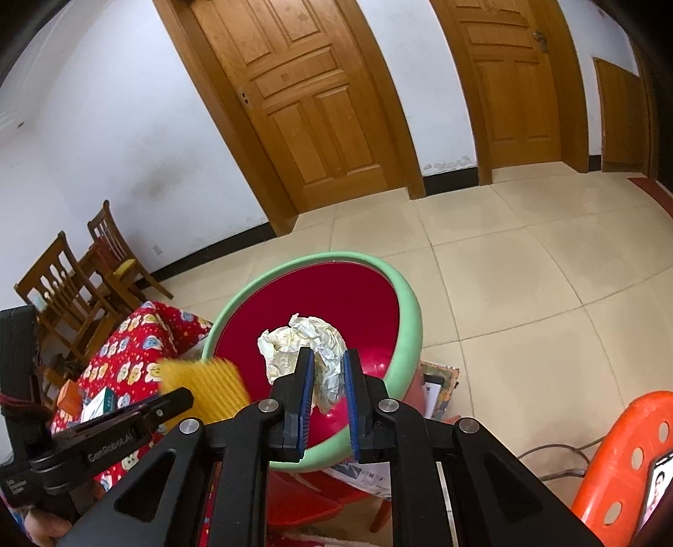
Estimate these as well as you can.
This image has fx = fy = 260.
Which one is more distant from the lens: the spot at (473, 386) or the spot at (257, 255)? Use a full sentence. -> Of the spot at (473, 386) and the spot at (257, 255), the more distant from the viewpoint is the spot at (257, 255).
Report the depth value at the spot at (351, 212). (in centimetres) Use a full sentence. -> The distance between the lens and the spot at (351, 212) is 155.4 cm.
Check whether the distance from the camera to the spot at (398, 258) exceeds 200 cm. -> No
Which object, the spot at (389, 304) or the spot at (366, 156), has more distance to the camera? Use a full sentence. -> Of the spot at (389, 304) and the spot at (366, 156), the one sitting further away is the spot at (366, 156).
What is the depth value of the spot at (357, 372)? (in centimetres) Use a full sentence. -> The depth of the spot at (357, 372) is 9.5 cm.
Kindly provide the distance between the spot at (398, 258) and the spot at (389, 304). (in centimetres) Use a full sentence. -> In the real scene, the spot at (398, 258) and the spot at (389, 304) are separated by 86.2 cm, point to point.
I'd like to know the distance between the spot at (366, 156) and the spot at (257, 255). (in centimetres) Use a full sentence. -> The estimated distance from the spot at (257, 255) to the spot at (366, 156) is 93.9 cm.
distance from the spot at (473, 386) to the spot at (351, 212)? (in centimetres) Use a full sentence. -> Measured in 3D, the distance from the spot at (473, 386) to the spot at (351, 212) is 123.4 cm.
